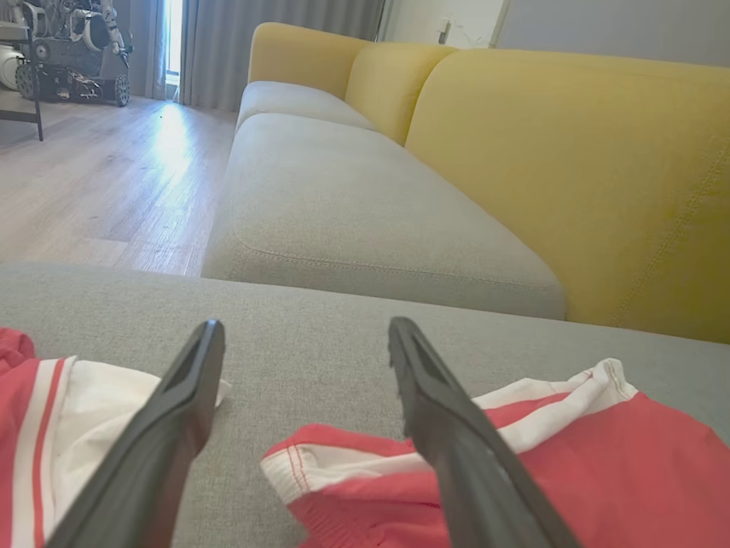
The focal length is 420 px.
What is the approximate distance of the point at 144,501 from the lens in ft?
0.184

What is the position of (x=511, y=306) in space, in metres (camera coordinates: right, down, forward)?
(0.217, 0.050, 0.660)

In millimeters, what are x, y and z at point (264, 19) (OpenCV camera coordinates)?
(-769, -1963, 3188)

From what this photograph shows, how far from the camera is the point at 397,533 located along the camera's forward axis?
0.161 meters

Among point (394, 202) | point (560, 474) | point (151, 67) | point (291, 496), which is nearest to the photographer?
point (291, 496)

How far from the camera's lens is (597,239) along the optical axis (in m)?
0.716

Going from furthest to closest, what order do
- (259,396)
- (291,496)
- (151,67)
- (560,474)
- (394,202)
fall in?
(151,67) > (394,202) > (259,396) > (560,474) > (291,496)

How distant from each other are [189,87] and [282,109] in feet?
7.198

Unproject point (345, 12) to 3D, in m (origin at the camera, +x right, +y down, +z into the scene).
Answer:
(-0.154, -2.030, 3.308)

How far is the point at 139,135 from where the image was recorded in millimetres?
2170

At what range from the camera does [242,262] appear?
1.804 ft

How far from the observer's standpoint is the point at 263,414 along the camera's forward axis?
0.804ft

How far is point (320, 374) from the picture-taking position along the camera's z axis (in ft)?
0.951

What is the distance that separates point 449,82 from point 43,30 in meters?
2.953

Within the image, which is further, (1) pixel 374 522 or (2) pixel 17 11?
(2) pixel 17 11

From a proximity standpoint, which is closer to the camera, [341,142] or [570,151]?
[570,151]

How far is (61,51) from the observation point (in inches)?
97.40

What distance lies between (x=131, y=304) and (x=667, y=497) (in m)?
0.376

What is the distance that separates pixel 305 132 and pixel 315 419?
1.070 m

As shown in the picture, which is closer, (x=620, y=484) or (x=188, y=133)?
(x=620, y=484)

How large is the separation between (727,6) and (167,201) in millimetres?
1572

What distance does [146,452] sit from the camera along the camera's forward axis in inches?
2.45

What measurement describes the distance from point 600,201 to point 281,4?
3.282 meters
